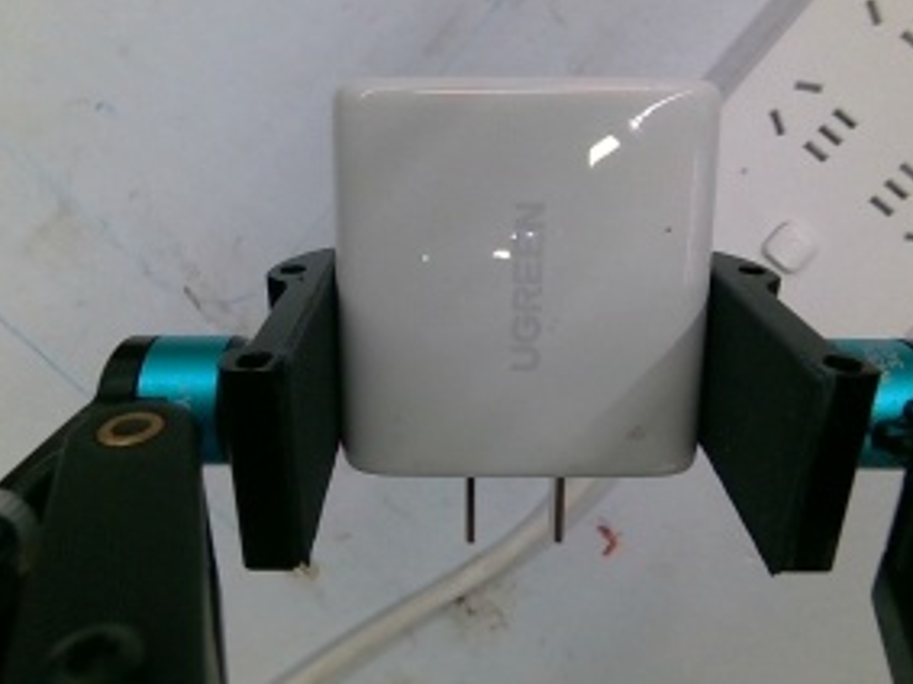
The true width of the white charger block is 1.9 in.
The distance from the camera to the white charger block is 3.5 in.
